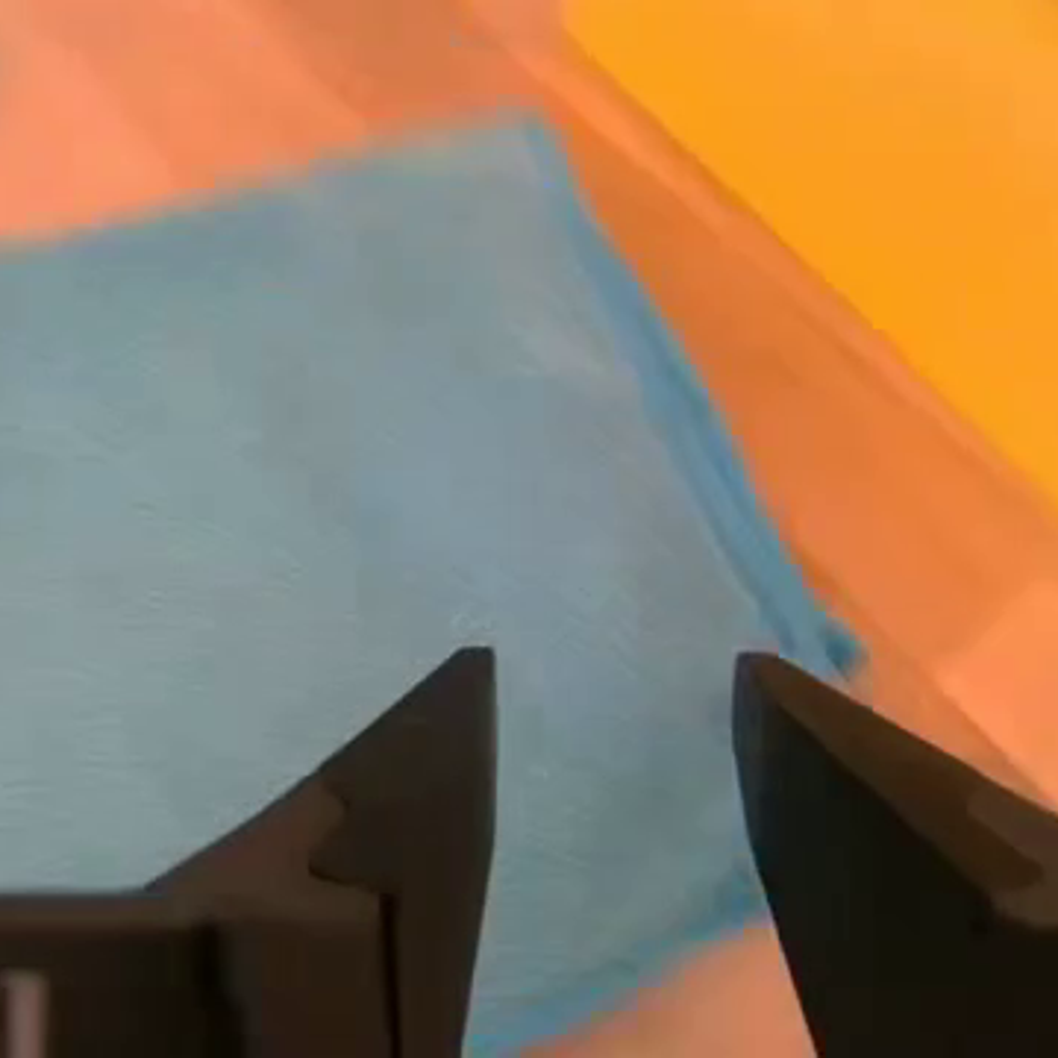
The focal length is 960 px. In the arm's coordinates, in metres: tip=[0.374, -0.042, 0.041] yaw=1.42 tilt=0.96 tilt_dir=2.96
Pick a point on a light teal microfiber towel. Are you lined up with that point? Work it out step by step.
Light teal microfiber towel: pixel (77, 504)
Spot straight below the gripper: (590, 820)
Error right in the image ≈ -0.092 m
Error up in the image ≈ 0.053 m
Image right, in the arm's axes = (cos(yaw), sin(yaw)) = (cos(1.42), sin(1.42)) = (0.150, 0.989)
Image up, in the arm's axes = (-sin(yaw), cos(yaw)) = (-0.989, 0.150)
Move = error right × image right + error up × image up = -0.092 × (0.150, 0.989) + 0.053 × (-0.989, 0.150) = (-0.066, -0.083) m
Goal = tip + move = (0.374, -0.042) + (-0.066, -0.083) = (0.308, -0.125) m
Distance to move = √((-0.066)² + (-0.083)²) = 0.106 m
Lined up (within 0.02 m)? 0.106 ≥ 0.02, so no
